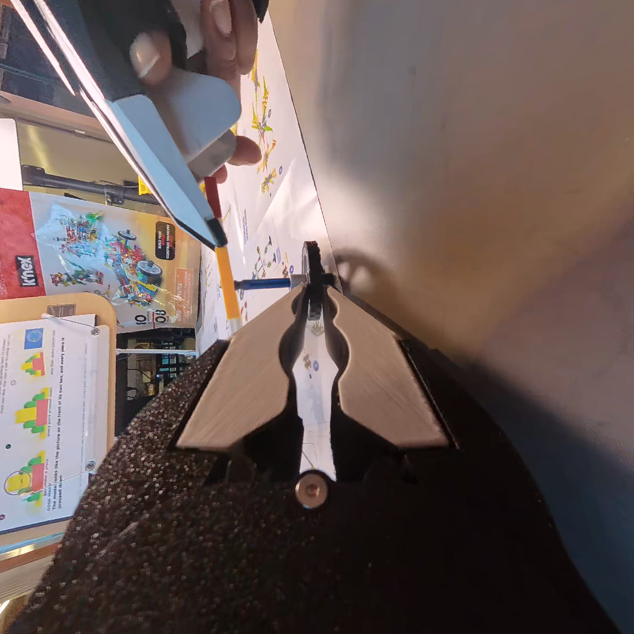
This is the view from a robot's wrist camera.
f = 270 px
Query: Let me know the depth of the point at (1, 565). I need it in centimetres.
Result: Roughly 167.3cm from the viewpoint.
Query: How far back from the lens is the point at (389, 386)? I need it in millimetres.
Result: Roughly 79mm.
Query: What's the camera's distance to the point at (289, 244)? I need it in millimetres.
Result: That's 214mm.
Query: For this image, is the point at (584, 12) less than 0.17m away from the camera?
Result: yes
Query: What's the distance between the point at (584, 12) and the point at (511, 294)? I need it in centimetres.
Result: roughly 7.2cm
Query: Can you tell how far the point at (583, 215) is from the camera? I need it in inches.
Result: It's 2.7in away.
